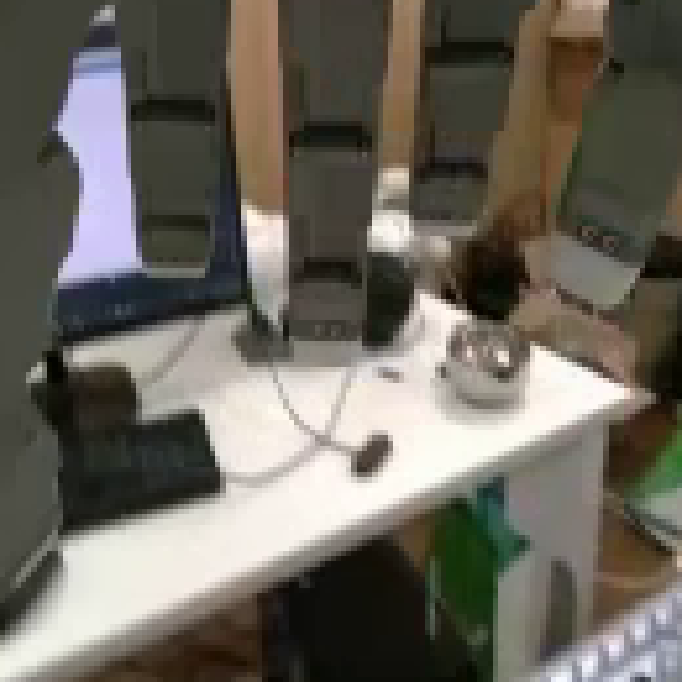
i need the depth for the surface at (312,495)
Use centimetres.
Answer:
~79.2cm
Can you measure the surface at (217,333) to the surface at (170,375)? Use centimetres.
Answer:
~14.2cm
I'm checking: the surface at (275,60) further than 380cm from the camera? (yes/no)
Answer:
No
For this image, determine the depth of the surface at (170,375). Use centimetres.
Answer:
~105.1cm
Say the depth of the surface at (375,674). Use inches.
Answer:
~37.3in
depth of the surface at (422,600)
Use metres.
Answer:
~1.064m
